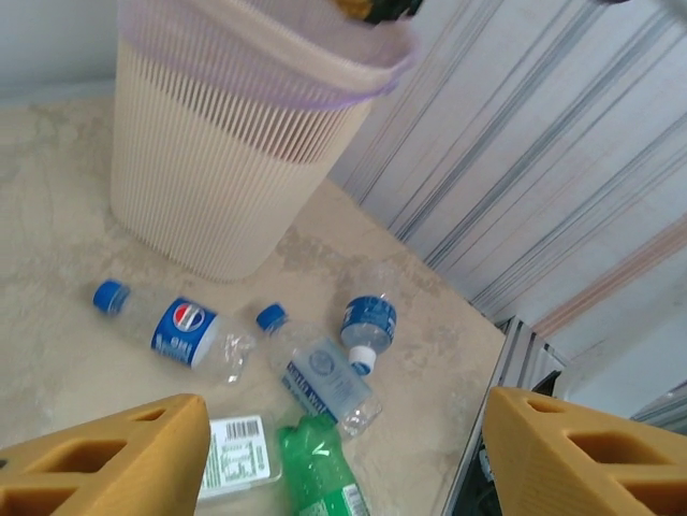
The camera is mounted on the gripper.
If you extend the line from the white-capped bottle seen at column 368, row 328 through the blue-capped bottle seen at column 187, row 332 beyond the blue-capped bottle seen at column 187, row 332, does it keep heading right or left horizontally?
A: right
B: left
B
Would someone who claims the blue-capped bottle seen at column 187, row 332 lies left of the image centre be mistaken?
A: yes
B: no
B
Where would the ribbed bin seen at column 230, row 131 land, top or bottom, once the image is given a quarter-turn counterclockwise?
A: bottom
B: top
A
